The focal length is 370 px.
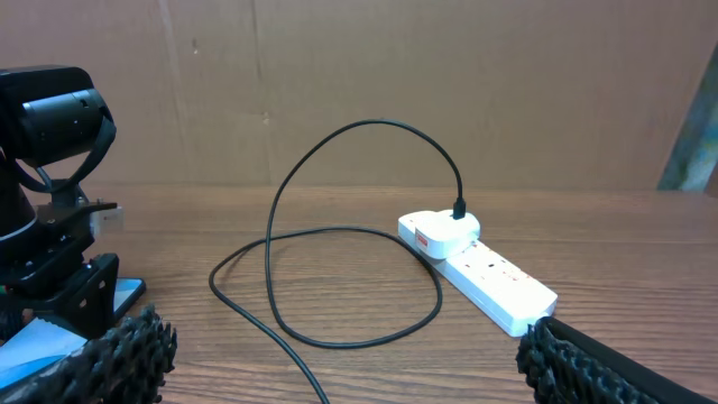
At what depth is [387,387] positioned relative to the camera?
0.283 m

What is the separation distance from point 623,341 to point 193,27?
0.653 meters

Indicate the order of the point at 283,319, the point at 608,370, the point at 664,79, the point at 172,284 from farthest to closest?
the point at 664,79, the point at 172,284, the point at 283,319, the point at 608,370

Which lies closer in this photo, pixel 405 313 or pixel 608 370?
pixel 608 370

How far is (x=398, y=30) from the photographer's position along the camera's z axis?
0.531 metres

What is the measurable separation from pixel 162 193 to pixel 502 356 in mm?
565

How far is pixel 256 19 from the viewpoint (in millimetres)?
532

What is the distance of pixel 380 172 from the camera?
62.9 centimetres

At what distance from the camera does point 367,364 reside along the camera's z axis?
304mm

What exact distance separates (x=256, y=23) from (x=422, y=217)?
37.4 centimetres

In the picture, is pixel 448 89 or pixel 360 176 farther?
pixel 360 176

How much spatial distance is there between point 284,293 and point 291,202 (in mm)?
218

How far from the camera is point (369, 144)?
0.608m

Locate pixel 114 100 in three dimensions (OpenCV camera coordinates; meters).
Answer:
(-0.397, -0.165, 0.594)

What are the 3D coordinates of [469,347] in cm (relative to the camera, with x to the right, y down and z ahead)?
(9.9, 12.8, 31.7)

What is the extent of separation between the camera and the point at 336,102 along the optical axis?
58.0 centimetres

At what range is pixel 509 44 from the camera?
53.2 centimetres

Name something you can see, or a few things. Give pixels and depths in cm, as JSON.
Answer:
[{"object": "plug", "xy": [440, 231], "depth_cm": 39.4}, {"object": "socket", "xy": [482, 267], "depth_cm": 37.9}]
